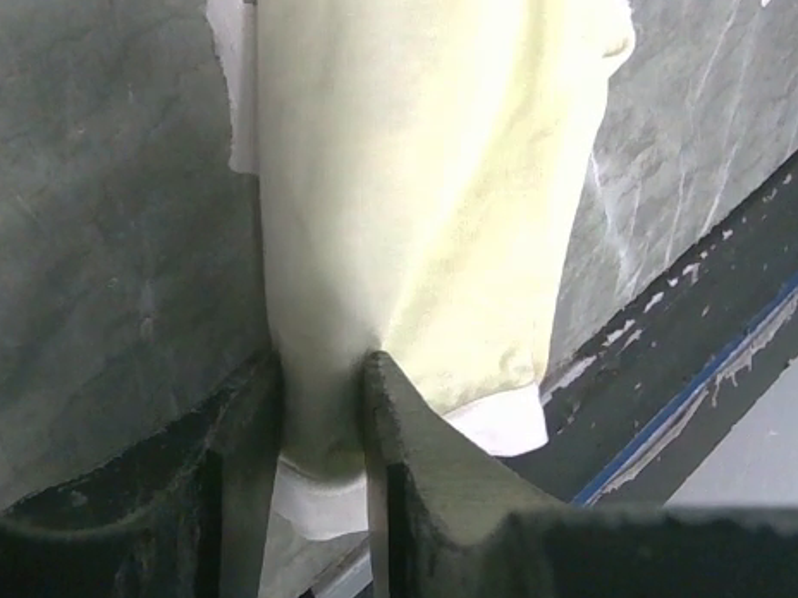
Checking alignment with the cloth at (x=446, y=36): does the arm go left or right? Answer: right
